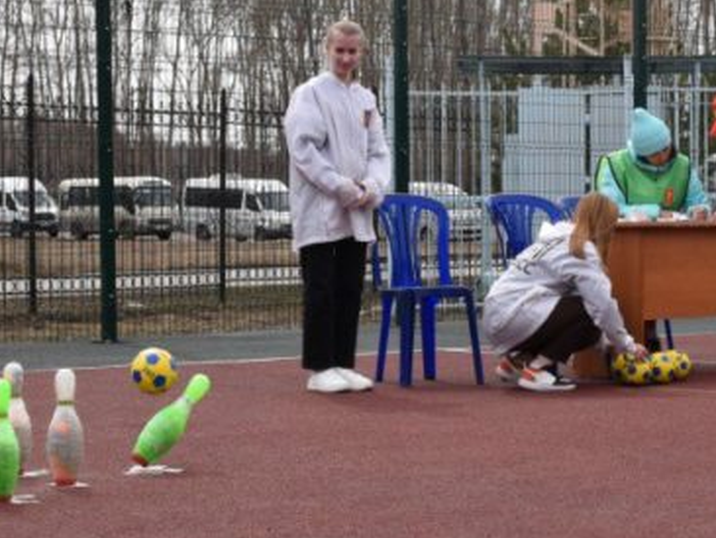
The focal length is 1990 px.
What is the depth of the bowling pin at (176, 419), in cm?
736.7
